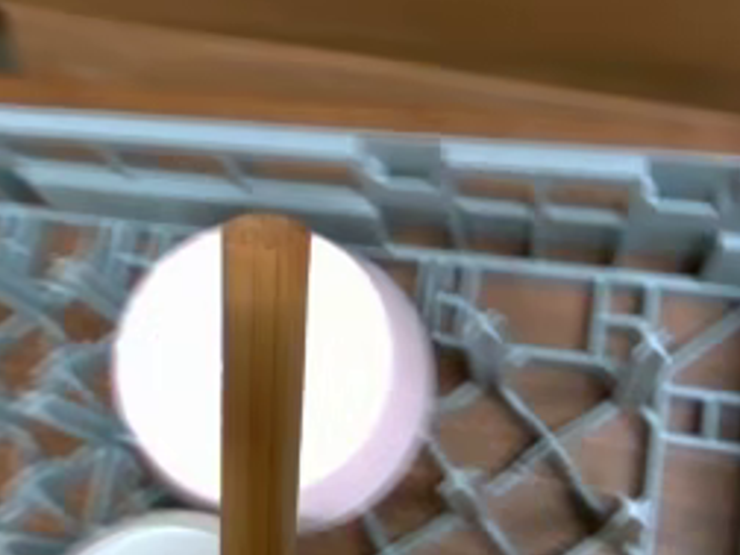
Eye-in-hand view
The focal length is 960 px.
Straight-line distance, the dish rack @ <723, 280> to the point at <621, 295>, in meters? 0.038
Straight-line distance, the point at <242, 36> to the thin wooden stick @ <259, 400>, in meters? 0.456
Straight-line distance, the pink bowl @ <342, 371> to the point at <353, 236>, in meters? 0.096
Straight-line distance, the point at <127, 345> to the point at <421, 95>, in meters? 0.217
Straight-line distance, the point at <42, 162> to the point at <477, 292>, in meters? 0.194
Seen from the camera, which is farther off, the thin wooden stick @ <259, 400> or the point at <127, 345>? point at <127, 345>
